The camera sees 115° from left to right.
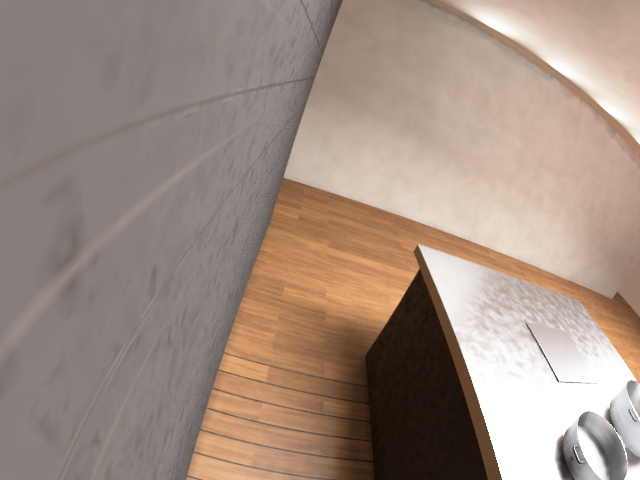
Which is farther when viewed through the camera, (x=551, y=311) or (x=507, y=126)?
(x=507, y=126)

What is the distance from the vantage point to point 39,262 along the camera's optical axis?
0.14 m

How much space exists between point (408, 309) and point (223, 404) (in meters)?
1.20

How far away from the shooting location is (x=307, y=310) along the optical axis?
2.48 metres

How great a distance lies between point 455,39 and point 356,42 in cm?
142.9

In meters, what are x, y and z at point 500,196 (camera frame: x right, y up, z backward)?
(3.034, 0.731, -4.745)

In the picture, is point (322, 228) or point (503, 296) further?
point (322, 228)

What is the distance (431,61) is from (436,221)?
2.54m

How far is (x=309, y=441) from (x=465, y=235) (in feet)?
15.05

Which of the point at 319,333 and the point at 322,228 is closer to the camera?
the point at 319,333

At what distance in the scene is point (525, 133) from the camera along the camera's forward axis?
4.18 metres

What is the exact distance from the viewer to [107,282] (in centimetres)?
23.2

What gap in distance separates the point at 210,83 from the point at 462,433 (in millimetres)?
1303

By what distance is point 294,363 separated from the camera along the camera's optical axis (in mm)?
1990

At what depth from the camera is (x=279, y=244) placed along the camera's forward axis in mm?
3156

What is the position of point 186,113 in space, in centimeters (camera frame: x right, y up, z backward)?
(-14.1, 13.3, -29.9)

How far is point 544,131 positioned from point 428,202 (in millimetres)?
2401

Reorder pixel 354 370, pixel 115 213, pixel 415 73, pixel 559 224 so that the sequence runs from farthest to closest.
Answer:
1. pixel 559 224
2. pixel 415 73
3. pixel 354 370
4. pixel 115 213

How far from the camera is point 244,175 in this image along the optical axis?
0.81 meters

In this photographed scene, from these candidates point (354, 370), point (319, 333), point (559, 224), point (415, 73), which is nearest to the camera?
point (354, 370)

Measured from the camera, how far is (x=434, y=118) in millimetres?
4209

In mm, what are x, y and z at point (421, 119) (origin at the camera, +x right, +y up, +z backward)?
(1467, 1741, -4231)

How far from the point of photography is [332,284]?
2876 millimetres
